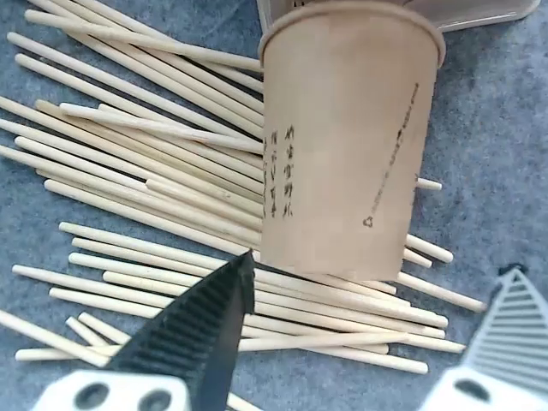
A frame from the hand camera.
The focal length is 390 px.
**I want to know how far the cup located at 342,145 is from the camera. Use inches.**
4.9 in

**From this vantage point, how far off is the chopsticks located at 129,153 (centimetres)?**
19.6 cm

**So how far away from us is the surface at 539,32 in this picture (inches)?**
7.8 in

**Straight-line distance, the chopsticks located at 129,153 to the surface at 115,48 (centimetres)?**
5.4 cm

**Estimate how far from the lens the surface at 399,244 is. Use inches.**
5.2 in

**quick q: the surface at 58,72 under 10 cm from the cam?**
no

